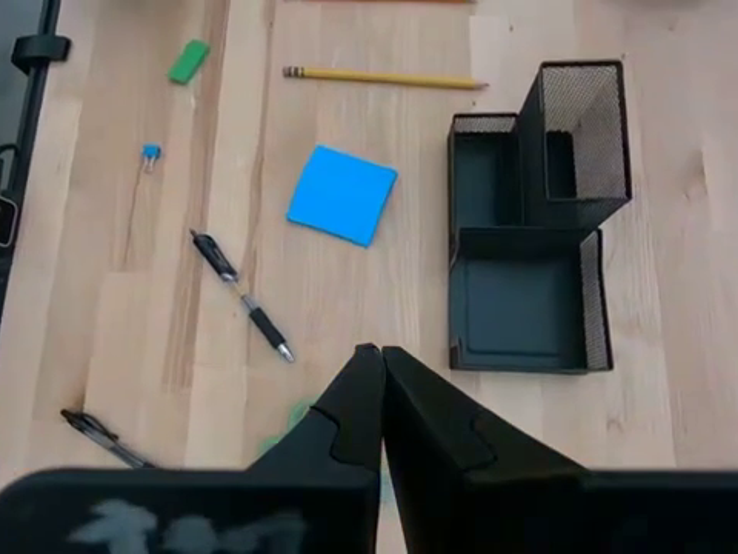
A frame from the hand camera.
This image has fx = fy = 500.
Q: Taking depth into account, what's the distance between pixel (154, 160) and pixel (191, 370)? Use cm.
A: 20.1 centimetres
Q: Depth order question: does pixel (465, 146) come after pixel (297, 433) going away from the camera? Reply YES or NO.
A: YES
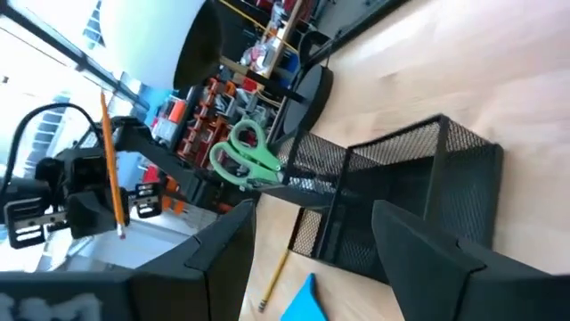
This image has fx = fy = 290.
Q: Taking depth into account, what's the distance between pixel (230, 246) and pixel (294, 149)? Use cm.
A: 17.7 centimetres
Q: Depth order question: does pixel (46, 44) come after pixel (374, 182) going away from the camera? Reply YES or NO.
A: YES
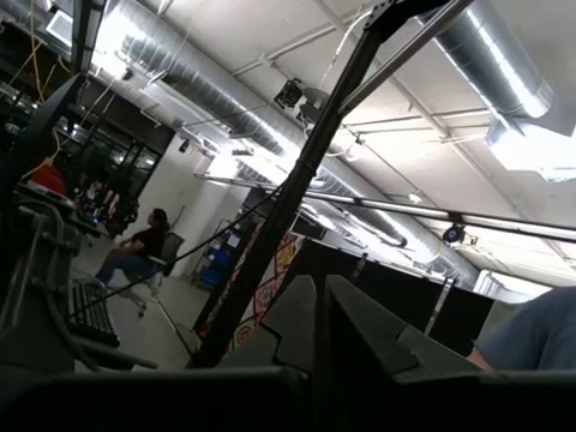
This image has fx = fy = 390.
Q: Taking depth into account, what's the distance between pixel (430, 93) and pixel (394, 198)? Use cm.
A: 220.6 centimetres
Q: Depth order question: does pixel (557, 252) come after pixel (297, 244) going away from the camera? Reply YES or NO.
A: YES
